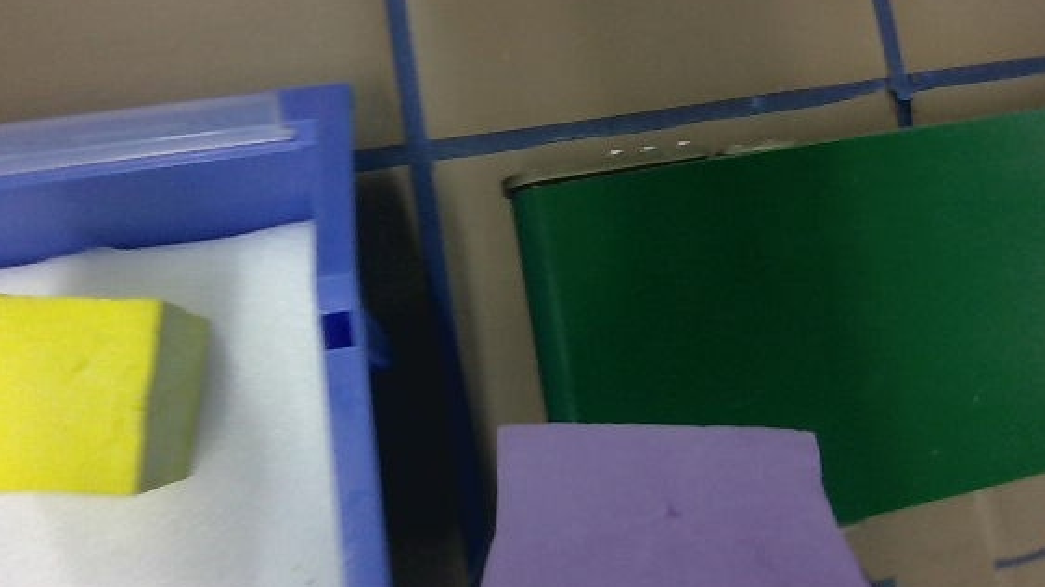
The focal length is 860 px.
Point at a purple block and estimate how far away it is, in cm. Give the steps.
Position in the image: (674, 576)
Opposite edges: (485, 570), (858, 570)
Span in the image = 858 - 485 = 373 px
Actual span ≈ 5.4 cm
Distance = focal length × actual span / span in the image = 860 × 5.4 / 373 = 12.5 cm
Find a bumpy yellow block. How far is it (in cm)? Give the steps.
Position in the image: (97, 378)
Opposite edges: (94, 491), (100, 299)
Span in the image = √((100 - 94)² + (491 - 299)²) = 192 px
Actual span ≈ 6.0 cm
Distance = focal length × actual span / span in the image = 860 × 6.0 / 192 = 26.9 cm
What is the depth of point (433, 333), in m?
0.385
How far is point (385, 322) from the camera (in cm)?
38.3
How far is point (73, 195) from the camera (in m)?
0.312
